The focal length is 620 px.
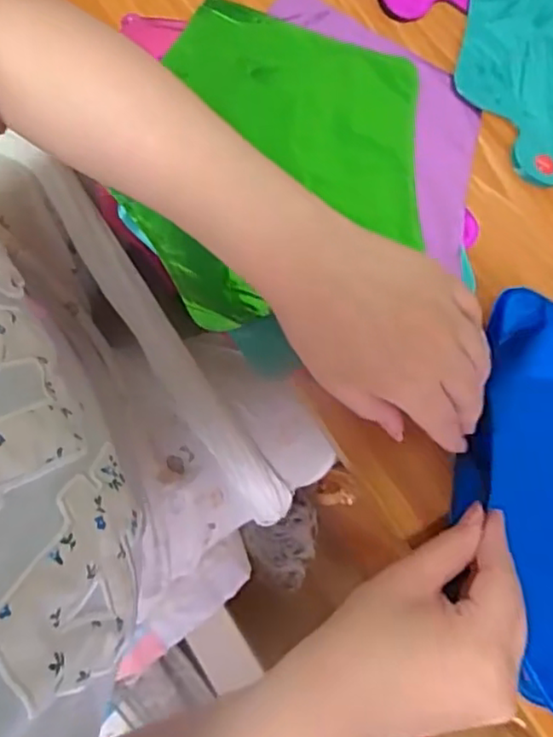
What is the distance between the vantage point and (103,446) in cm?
34.0

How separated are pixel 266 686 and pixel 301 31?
419 millimetres

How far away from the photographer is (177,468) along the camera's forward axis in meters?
0.57

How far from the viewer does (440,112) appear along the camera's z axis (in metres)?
0.44

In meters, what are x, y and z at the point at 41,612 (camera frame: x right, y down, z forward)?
(-0.094, 0.094, 0.253)

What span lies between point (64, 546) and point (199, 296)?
182mm

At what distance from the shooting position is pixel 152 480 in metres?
0.55

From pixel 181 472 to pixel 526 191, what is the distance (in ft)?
1.18

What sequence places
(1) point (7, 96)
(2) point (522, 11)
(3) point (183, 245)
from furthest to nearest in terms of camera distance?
(2) point (522, 11), (3) point (183, 245), (1) point (7, 96)

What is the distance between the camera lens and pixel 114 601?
30.3cm

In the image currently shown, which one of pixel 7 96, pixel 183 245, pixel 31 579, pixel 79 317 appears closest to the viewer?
pixel 31 579

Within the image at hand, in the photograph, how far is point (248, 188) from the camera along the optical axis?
0.962 feet

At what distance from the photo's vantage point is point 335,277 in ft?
1.01

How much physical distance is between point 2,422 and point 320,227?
176 millimetres

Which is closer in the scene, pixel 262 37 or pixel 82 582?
pixel 82 582

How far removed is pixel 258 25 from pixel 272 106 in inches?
2.59

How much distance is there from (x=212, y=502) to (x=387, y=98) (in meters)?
0.37

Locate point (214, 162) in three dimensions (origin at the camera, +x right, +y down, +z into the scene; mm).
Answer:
(-31, -103, 295)

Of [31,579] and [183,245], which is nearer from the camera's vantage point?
[31,579]

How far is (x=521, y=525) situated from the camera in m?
0.43

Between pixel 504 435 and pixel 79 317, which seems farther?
pixel 79 317

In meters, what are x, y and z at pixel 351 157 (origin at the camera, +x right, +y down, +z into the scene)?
(0.052, -0.151, 0.430)

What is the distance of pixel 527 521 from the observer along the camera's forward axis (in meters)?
0.43
